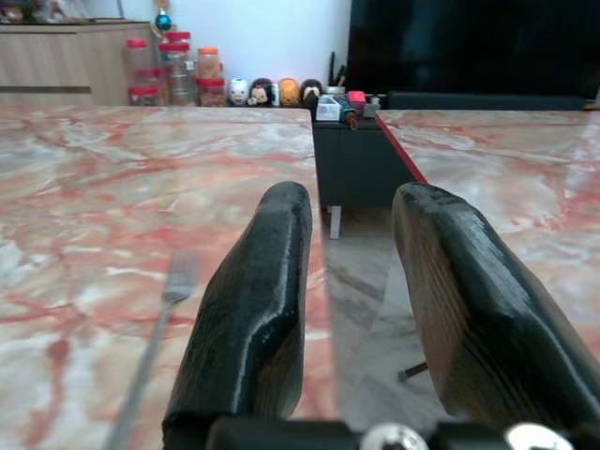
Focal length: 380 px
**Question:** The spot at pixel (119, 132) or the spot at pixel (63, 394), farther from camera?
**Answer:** the spot at pixel (119, 132)

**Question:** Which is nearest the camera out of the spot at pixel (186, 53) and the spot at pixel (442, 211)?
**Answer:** the spot at pixel (442, 211)

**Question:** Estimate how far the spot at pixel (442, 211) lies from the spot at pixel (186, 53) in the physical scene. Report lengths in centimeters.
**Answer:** 140.5 cm

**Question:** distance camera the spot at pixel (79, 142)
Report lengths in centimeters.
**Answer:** 62.1 cm

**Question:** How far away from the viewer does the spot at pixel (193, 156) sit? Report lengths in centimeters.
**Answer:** 56.2 cm

